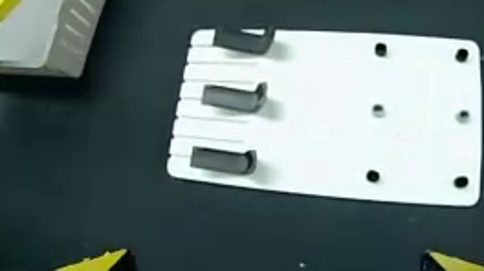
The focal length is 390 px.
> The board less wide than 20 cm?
Yes.
